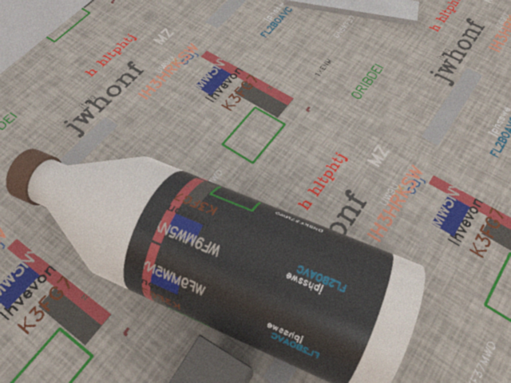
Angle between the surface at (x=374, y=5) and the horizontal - 0°
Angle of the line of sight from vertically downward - 27°
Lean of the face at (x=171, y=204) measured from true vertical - 83°
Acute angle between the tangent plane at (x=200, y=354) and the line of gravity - 90°
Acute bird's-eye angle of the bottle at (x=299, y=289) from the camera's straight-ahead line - 66°
